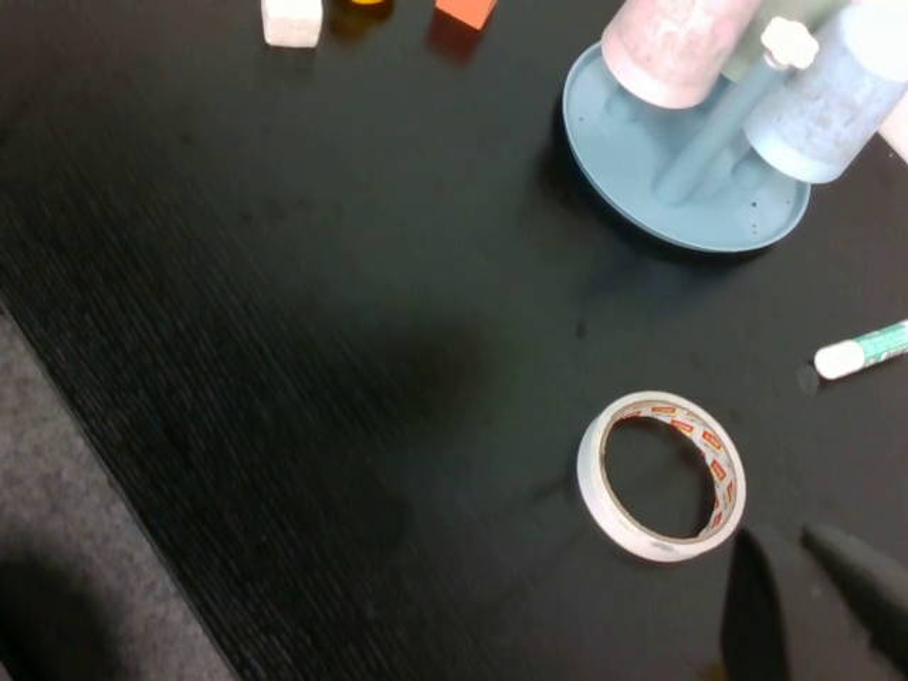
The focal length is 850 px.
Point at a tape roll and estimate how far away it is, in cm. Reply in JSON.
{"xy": [667, 407], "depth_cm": 48.7}
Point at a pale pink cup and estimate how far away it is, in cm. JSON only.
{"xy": [667, 48], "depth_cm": 48.2}
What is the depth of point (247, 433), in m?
0.424
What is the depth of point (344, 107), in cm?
52.5
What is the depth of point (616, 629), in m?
0.435
